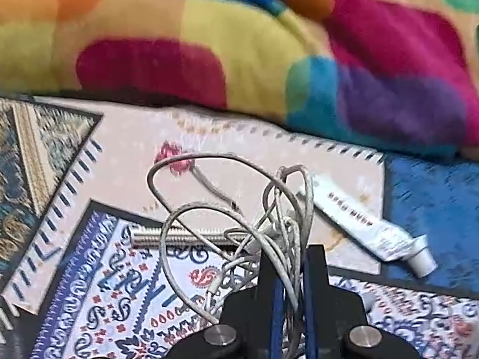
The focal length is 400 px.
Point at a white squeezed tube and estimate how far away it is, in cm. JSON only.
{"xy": [385, 242], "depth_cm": 25.1}
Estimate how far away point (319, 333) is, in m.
0.079
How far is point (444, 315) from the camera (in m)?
0.228
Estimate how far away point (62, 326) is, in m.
0.178
